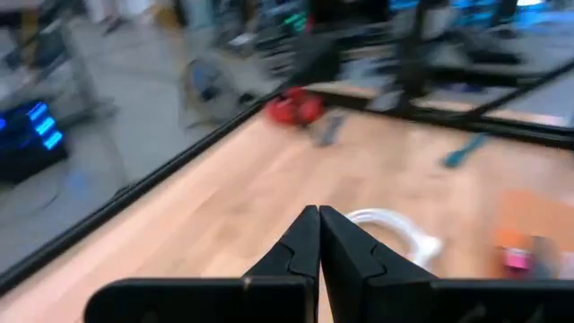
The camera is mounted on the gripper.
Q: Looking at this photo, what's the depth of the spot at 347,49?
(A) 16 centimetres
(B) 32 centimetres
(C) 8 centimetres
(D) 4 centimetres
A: B
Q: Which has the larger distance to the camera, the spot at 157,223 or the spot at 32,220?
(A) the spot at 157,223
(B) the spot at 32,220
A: B
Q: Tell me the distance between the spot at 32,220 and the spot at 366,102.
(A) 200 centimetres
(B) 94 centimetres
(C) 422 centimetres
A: A
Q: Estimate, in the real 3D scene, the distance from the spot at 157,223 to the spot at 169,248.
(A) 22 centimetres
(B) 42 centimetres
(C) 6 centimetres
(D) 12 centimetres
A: C
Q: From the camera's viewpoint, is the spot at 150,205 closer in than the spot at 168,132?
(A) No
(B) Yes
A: B
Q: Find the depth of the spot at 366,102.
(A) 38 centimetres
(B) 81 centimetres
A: B
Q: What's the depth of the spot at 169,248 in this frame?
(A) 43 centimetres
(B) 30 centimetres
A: A
